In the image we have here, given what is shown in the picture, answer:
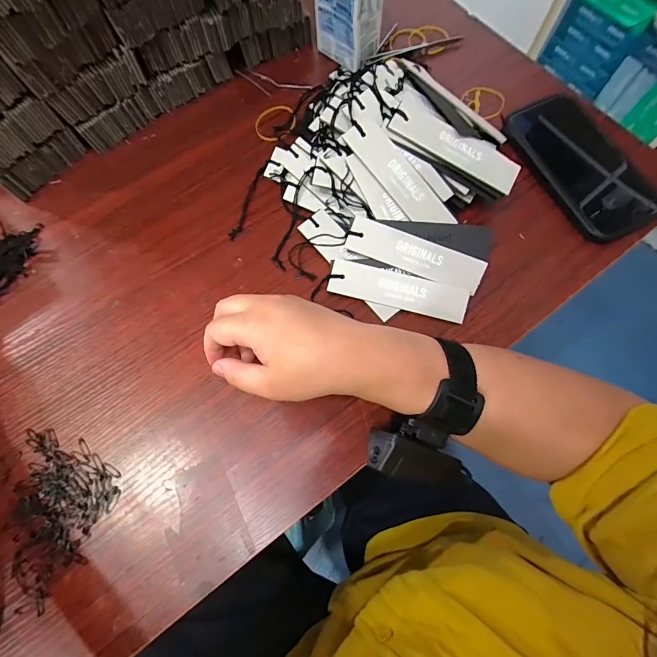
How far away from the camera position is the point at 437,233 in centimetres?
32.2

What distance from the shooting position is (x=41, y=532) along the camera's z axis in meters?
0.28

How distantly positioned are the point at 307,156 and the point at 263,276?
125 millimetres

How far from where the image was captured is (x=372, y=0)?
1.185ft

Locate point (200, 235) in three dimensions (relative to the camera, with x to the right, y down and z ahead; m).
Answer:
(-0.131, -0.096, 0.363)

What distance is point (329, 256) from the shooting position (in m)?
0.34

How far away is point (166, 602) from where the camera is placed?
266mm

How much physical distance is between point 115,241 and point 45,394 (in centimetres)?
16.0

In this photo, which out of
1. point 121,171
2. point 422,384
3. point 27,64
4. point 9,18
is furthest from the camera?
point 121,171

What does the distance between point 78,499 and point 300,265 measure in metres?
0.27

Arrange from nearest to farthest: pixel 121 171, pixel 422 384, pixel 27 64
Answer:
pixel 422 384 < pixel 27 64 < pixel 121 171

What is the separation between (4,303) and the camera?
0.35 meters

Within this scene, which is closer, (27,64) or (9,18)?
(9,18)

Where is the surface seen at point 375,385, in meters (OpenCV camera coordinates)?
(0.031, 0.038, 0.235)

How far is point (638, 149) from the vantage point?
374mm

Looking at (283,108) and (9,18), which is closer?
(9,18)

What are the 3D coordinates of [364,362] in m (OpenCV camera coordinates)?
(0.024, 0.022, 0.233)

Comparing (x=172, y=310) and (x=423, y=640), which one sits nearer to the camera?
(x=423, y=640)

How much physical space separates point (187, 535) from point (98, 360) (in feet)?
0.57

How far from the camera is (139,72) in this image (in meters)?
0.36

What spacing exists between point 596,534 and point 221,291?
0.34 metres

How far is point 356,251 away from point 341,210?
0.158 ft

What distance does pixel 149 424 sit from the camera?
305 millimetres
